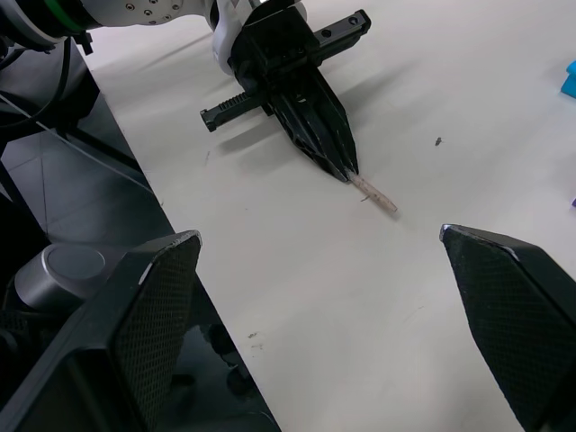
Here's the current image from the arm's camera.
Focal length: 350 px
1. How far is the spot at (315, 166) from where the picture was taken? Round it.
23 cm.
2. Could you check which is nearer to the camera, the spot at (187, 217) or the spot at (316, 325)?
The spot at (316, 325).
3. Any idea how far the spot at (316, 325) is from the spot at (315, 166)? Round it.
10 cm.
4. Say which is more distant from the camera: the spot at (211, 114) or the spot at (330, 400).
The spot at (211, 114).
5. Depth ordering question: the spot at (212, 191) in front of the spot at (350, 335) relative to the camera?
No.
6. how far the spot at (211, 114) from the spot at (212, 191)
Round it.
5 cm.
